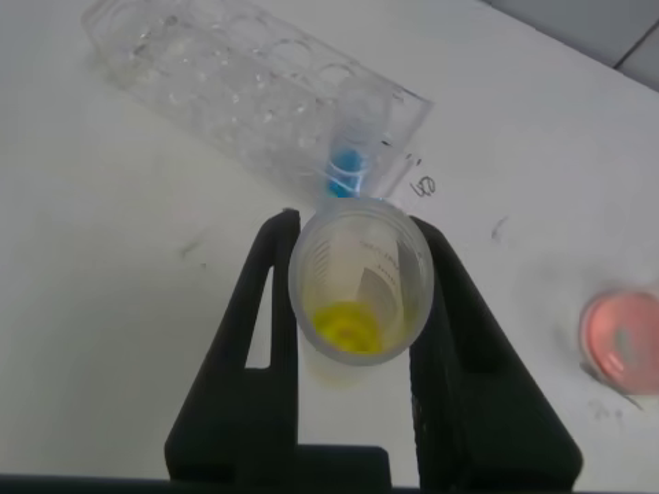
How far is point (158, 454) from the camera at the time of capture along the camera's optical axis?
11.17 inches

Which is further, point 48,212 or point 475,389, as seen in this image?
point 48,212

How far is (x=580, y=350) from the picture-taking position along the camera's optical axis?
31.5 centimetres

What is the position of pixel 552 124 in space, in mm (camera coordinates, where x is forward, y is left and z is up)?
(374, -183, 101)

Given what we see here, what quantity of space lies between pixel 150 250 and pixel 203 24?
0.700 ft

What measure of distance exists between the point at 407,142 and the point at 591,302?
0.181 meters

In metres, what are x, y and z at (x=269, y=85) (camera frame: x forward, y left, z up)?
(0.366, 0.049, 0.133)

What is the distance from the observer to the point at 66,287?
317mm

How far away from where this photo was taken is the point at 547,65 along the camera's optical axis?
393mm

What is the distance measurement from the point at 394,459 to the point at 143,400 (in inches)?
6.76

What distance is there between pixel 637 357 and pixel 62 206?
434 millimetres

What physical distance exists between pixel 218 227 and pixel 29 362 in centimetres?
16.1

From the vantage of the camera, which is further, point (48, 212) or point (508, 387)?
point (48, 212)

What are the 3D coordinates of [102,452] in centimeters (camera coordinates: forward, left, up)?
(28.3, 14.9, -13.5)

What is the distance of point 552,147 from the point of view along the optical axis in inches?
14.43

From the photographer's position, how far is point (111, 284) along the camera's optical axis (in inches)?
12.54

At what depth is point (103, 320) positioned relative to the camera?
31.0cm

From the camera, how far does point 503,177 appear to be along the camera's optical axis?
356 millimetres

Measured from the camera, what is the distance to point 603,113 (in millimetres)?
379

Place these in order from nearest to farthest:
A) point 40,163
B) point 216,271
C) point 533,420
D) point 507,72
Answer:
point 533,420
point 216,271
point 40,163
point 507,72

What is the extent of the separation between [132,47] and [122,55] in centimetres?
1.2

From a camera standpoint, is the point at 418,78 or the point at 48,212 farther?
the point at 418,78

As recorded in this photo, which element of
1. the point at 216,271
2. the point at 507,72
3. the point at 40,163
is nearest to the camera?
the point at 216,271
